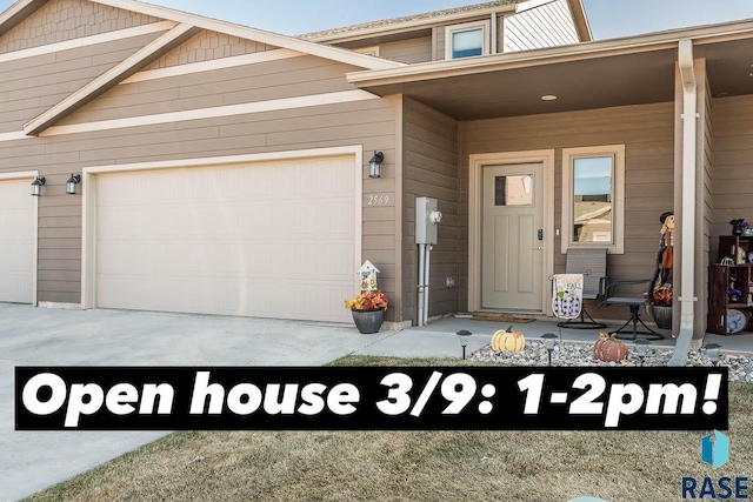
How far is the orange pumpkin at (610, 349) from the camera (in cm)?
475.8
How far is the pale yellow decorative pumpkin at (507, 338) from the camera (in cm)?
508.6
